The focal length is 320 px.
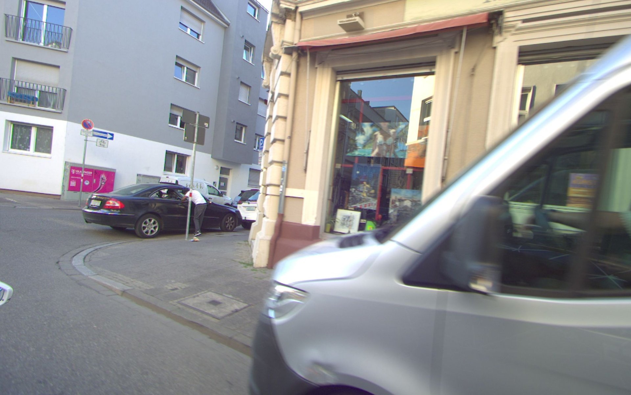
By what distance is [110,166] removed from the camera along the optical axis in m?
16.2

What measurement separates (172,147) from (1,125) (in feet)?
23.7

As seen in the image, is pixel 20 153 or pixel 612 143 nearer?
pixel 612 143

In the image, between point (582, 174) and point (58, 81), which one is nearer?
point (582, 174)

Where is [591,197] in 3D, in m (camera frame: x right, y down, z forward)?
(0.94, -0.03, 1.11)

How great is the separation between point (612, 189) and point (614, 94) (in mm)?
315

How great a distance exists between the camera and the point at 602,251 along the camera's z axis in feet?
3.47

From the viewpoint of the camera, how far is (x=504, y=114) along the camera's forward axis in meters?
1.25

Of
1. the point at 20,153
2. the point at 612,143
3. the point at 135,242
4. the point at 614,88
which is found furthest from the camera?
the point at 20,153

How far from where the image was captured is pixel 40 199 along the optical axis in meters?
14.1

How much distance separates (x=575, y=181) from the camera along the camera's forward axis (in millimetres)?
1059

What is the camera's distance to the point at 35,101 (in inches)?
563

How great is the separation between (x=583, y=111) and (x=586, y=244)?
47cm

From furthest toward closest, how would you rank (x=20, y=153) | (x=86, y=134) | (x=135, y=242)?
(x=20, y=153)
(x=86, y=134)
(x=135, y=242)

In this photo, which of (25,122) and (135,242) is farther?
(25,122)

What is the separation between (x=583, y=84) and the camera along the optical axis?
121 centimetres

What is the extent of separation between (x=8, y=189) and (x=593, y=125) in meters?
19.3

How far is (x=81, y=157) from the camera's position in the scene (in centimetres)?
1509

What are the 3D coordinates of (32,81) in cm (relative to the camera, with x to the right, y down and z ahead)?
(-1252, -527, 1427)

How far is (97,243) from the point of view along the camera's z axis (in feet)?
24.2

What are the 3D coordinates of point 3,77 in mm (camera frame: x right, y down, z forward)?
(-13371, -5287, 13832)

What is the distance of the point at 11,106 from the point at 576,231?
1945 centimetres

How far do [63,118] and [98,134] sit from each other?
2.20m
